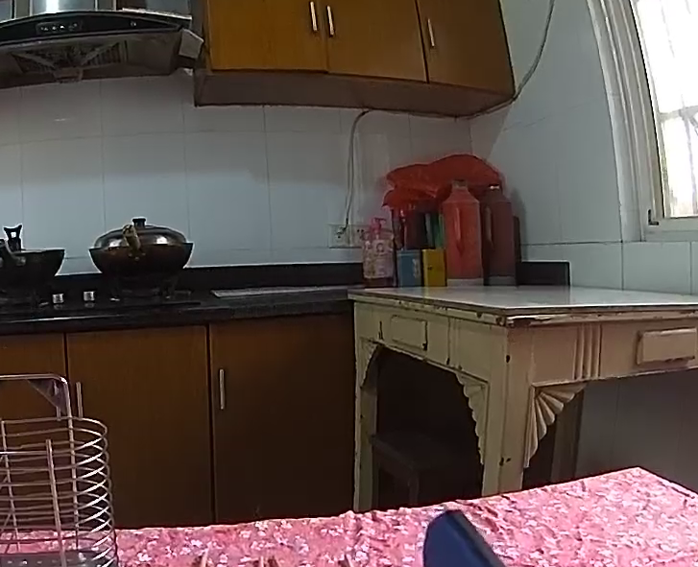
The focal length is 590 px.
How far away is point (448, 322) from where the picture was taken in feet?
3.44

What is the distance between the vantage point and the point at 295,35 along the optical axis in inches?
69.61

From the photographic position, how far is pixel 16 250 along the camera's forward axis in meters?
1.56

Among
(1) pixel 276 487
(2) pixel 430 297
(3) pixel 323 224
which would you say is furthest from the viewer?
(3) pixel 323 224

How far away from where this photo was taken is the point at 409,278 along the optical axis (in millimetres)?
2105

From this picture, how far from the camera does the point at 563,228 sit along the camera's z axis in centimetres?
189.4

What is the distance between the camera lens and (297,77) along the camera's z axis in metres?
1.83

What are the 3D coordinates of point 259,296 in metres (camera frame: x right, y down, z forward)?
(-0.273, 0.041, 1.796)

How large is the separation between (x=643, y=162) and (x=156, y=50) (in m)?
1.55

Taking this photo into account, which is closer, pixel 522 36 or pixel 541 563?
pixel 541 563

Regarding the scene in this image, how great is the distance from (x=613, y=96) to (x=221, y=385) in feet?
4.74

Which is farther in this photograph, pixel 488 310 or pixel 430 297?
pixel 430 297

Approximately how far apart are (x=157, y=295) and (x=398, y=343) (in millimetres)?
797

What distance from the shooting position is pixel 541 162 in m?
1.98

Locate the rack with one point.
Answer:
(16, 488)

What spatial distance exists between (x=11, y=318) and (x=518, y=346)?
3.954 ft

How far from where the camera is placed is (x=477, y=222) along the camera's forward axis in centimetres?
195.4

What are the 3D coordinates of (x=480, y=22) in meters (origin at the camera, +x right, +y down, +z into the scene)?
(0.535, -0.955, 2.010)
